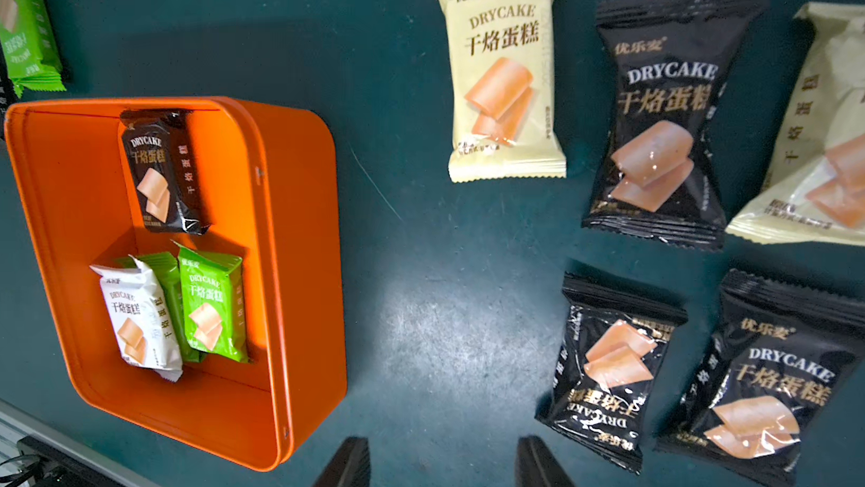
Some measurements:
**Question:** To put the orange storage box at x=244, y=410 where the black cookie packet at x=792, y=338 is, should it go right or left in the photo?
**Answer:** Right

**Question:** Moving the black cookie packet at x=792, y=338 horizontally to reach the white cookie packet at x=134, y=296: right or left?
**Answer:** Left

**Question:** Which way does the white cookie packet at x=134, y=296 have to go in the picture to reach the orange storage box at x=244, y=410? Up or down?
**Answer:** Down

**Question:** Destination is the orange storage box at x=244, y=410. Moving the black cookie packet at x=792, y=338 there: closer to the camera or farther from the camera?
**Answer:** Farther

